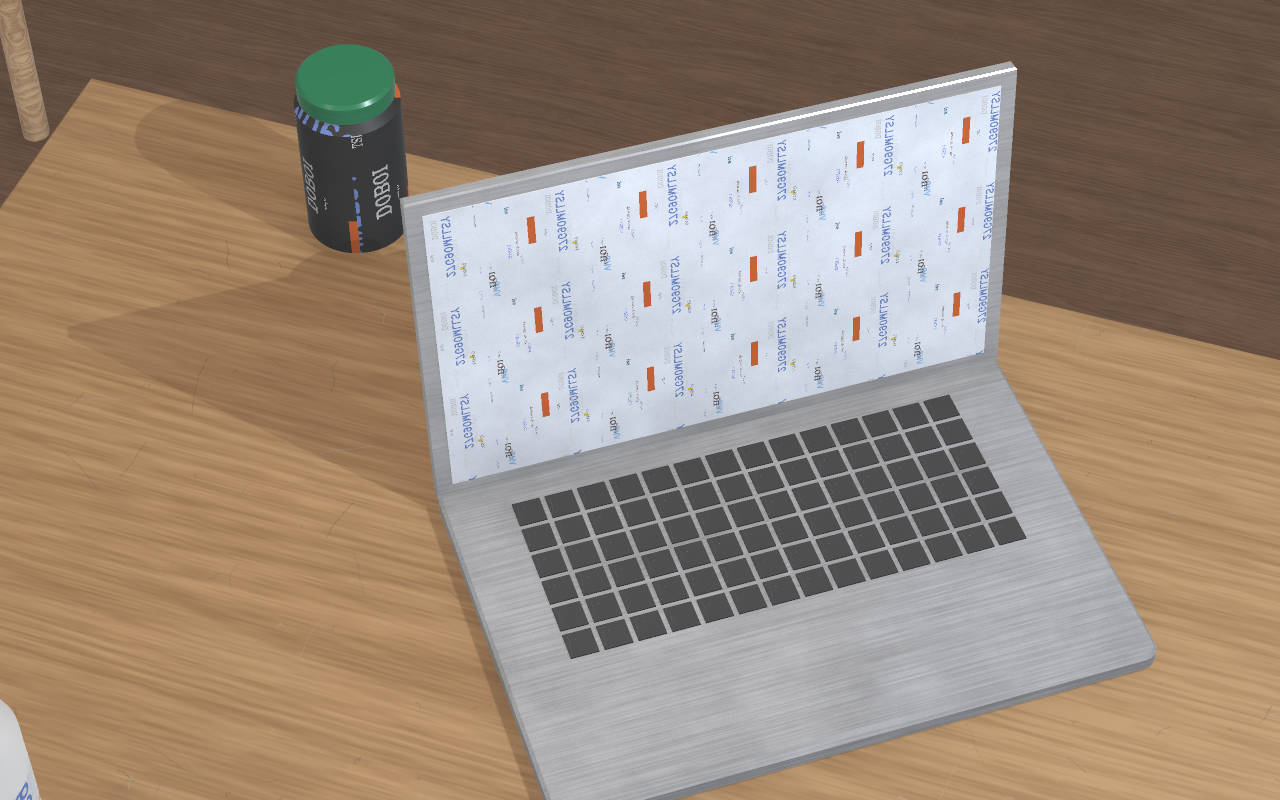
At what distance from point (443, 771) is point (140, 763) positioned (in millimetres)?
158

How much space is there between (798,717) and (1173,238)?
1.454 m

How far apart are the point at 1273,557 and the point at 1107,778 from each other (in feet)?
0.596

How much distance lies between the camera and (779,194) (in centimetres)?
144.5

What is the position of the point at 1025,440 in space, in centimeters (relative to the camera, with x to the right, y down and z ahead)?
(21.9, 2.3, 153.9)

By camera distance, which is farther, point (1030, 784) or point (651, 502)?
point (651, 502)

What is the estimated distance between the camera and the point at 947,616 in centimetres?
145.6

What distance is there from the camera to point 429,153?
283.2 cm

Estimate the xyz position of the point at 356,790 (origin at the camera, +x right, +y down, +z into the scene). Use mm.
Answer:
(-146, 202, 1396)

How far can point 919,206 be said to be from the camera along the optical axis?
1483 mm

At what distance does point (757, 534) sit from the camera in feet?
4.894

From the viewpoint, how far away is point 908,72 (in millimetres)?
2918

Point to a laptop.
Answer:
(752, 445)

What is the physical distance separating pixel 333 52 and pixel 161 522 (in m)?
0.297

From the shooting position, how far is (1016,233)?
2.755 m

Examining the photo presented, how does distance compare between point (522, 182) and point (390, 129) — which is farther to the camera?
point (390, 129)

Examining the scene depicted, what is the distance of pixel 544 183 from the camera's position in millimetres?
1391
